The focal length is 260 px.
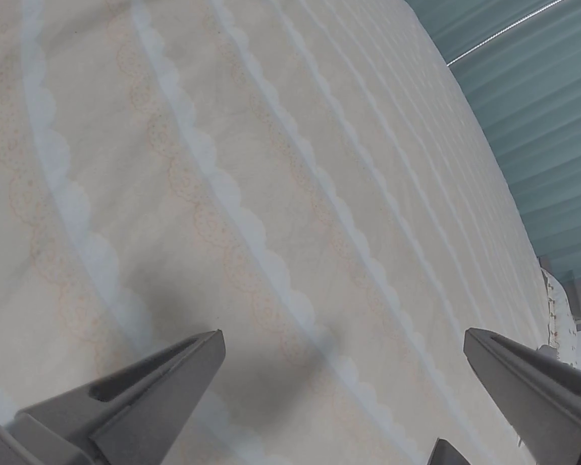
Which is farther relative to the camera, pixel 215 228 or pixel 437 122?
pixel 437 122

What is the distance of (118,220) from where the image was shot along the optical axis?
118 mm

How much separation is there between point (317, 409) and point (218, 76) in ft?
0.75

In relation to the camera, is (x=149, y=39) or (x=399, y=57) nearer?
(x=149, y=39)

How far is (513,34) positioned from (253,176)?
5.095ft

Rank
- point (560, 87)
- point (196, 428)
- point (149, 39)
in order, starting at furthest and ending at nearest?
point (560, 87) > point (149, 39) > point (196, 428)

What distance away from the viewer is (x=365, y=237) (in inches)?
8.37

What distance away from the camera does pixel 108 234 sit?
0.11m

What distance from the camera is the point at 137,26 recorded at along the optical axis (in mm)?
136

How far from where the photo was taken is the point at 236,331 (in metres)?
0.14

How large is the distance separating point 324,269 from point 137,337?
119 millimetres

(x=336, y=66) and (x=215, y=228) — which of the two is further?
(x=336, y=66)

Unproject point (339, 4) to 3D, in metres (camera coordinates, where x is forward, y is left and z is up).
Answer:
(0.338, -0.066, 0.380)

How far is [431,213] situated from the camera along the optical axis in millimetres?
300

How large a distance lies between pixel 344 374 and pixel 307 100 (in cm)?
22.1

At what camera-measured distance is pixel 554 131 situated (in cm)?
84.7

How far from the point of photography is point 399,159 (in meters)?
0.29

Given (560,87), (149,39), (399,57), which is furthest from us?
(560,87)

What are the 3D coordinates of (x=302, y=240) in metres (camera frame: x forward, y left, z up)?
(0.176, -0.008, -0.005)

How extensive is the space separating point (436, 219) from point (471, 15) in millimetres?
1406

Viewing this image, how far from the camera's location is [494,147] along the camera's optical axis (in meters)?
1.12

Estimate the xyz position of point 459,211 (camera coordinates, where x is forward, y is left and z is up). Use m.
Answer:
(0.367, -0.271, 0.030)

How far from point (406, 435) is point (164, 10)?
15.24 inches
